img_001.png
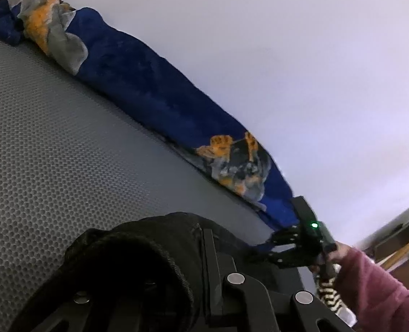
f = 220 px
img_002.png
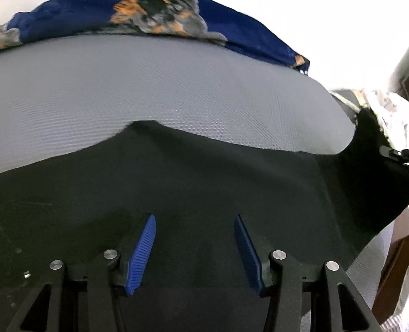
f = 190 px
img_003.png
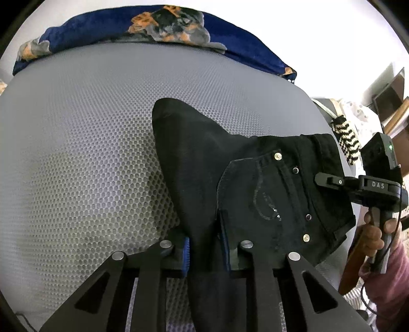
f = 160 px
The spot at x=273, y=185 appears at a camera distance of 0.163 m.
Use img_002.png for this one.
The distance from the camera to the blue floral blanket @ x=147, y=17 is 0.322 m.
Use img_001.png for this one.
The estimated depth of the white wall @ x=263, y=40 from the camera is 0.391 m.
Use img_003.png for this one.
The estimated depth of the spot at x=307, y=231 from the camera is 0.154 m.
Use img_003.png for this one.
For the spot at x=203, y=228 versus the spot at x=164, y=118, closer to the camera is the spot at x=203, y=228.
